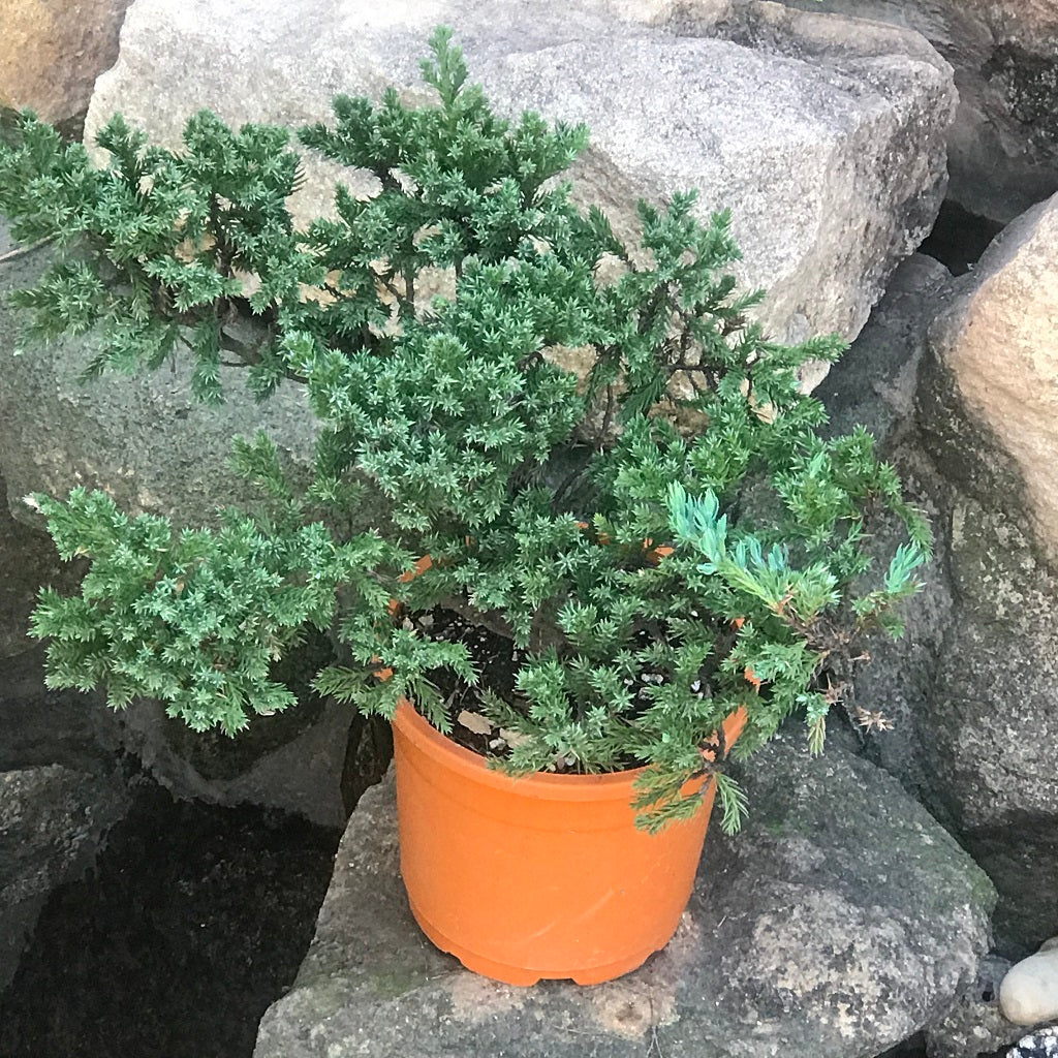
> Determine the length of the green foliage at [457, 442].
42 cm.
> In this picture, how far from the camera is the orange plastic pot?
87 cm.
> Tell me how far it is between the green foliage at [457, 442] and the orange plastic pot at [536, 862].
23 cm.
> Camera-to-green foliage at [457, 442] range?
75 cm.
